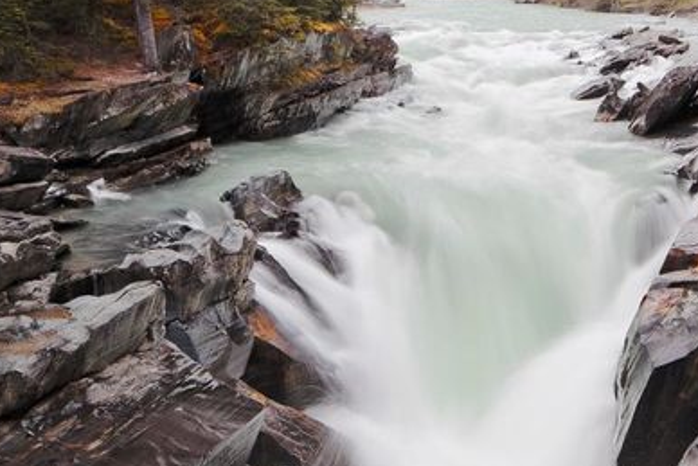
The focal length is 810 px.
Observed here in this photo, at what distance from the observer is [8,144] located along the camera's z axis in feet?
78.0

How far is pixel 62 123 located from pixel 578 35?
34167 millimetres

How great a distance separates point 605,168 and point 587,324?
746cm

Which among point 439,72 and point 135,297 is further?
point 439,72

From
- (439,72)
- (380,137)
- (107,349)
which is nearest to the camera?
(107,349)

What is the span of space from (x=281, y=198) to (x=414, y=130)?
10.9 meters

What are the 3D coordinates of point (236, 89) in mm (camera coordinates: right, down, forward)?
(-3506, -4673, 30094)

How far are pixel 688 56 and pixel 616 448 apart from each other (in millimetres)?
27742

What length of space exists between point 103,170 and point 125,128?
1803 millimetres

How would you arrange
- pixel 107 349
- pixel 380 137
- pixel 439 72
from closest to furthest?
pixel 107 349 < pixel 380 137 < pixel 439 72

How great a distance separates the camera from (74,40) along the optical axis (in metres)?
30.3

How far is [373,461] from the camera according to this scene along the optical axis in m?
15.0

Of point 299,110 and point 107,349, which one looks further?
point 299,110

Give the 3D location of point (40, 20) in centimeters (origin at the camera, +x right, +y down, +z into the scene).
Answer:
(-918, -629, 2907)

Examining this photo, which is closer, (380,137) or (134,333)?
(134,333)

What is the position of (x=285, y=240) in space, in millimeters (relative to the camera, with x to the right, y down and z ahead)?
(-1305, 256, 19260)

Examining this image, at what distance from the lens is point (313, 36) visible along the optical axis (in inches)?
1302

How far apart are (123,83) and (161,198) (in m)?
5.53

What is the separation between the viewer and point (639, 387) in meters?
12.2

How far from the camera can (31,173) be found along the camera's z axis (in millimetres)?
23333

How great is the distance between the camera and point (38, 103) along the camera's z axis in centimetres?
2533

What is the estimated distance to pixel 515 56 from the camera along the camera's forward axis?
4248 centimetres

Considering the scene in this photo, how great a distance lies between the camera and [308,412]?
51.8ft
